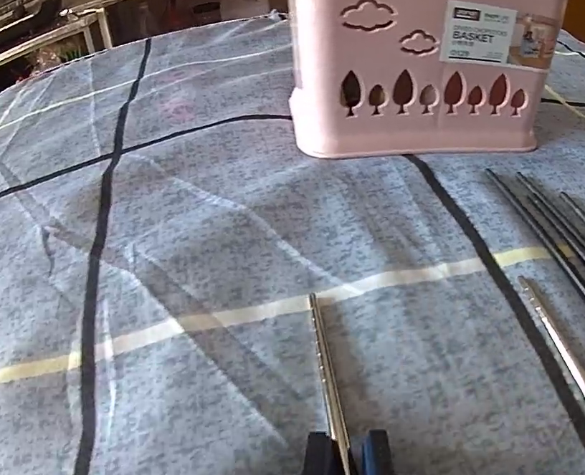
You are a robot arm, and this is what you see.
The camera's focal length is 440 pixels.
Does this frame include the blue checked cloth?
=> yes
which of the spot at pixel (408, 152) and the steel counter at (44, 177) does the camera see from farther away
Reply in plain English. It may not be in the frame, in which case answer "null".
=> null
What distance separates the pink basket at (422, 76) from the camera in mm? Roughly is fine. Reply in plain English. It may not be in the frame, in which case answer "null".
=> Roughly 214 mm from the viewpoint.
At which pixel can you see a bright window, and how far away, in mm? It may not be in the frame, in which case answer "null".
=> null
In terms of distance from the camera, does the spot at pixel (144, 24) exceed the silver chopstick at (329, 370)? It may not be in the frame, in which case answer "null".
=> yes
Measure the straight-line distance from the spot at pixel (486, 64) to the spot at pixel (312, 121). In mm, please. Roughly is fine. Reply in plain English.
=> Around 99 mm.
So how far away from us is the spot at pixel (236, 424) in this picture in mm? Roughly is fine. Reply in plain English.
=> Estimated at 124 mm.
